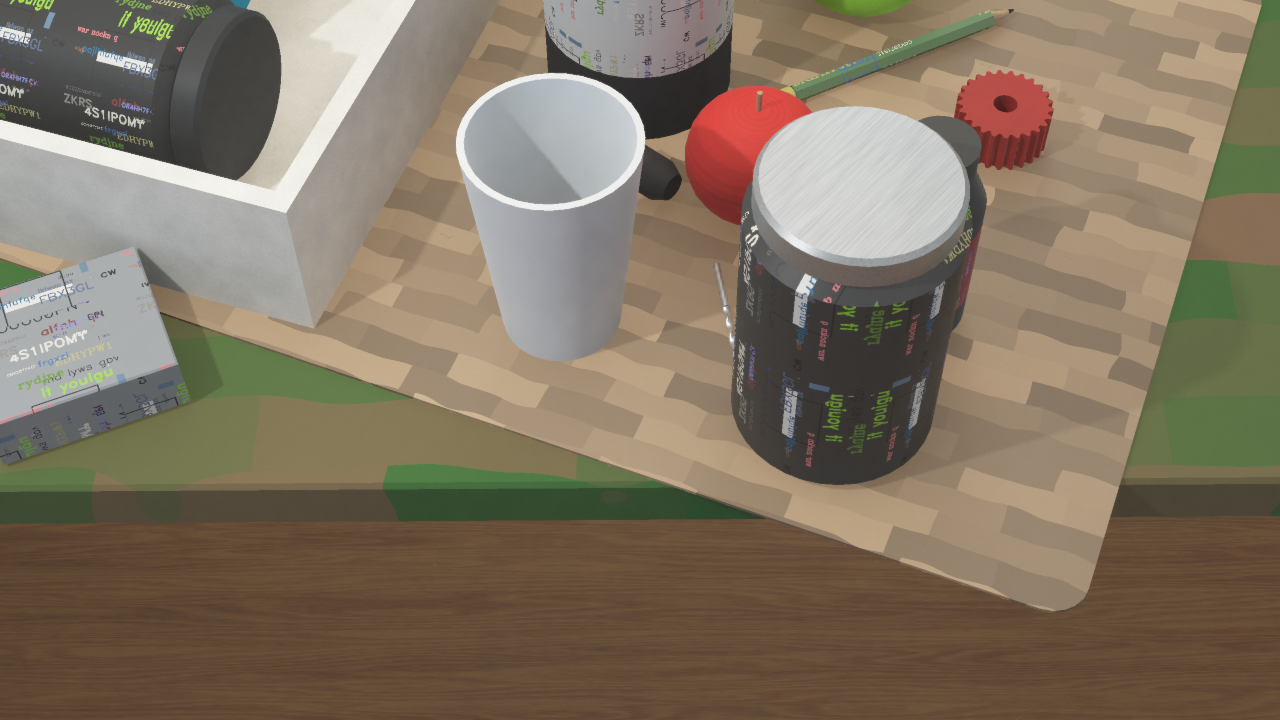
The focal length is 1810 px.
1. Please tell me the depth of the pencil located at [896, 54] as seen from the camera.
872 mm.
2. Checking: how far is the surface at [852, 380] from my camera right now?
669 mm.
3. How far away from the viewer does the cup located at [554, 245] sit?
698 mm.
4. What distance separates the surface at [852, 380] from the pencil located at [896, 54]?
259 mm.
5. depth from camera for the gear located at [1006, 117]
828 mm.
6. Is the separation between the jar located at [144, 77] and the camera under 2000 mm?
Yes.
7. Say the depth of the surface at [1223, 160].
842 mm.
